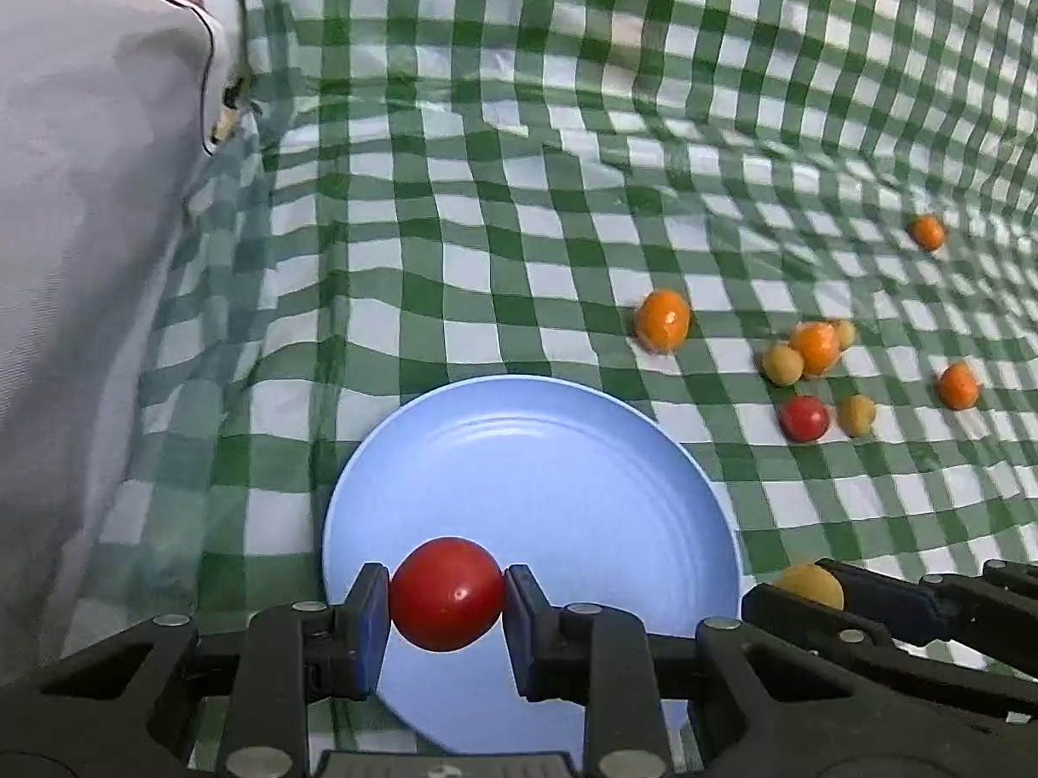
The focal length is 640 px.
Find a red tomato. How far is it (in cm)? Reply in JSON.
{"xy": [450, 585], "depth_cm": 13.4}
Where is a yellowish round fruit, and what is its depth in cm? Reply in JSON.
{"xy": [815, 578], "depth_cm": 16.8}
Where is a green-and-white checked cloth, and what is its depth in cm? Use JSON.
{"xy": [535, 93], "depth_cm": 53.2}
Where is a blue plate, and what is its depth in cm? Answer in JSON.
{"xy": [540, 469], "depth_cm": 31.9}
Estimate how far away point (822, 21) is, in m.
0.476
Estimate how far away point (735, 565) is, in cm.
28.0
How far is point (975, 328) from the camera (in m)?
0.455
